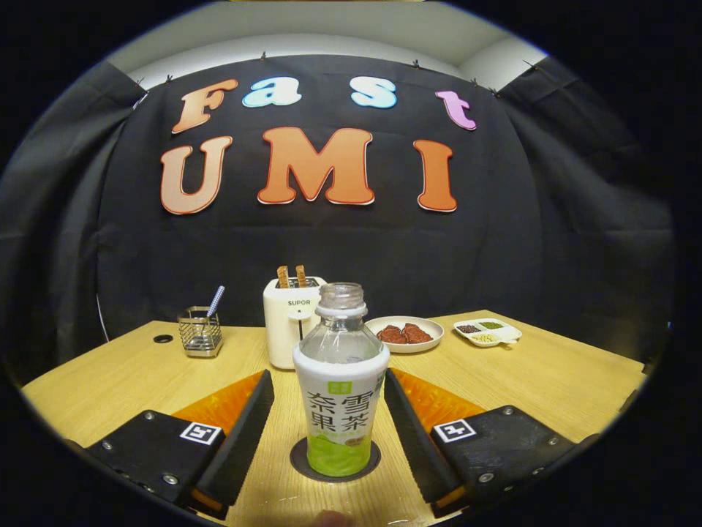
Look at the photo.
Has the small divided dish at (488,331) got more than 95 centimetres of space between it and the camera?
No.
What distance separates point (455,369) from the bottle at (341,380), in cm? A rough figure will do. Leave out the unit.
35
camera to the white toaster at (287,329) distance pls
Use cm. A rough figure will do. Leave out the unit.
36
What's the as-the-crow-flies distance from the plate at (433,342) to the white toaster at (287,329), in cm? A rough figure will do. Leave out the unit.
29
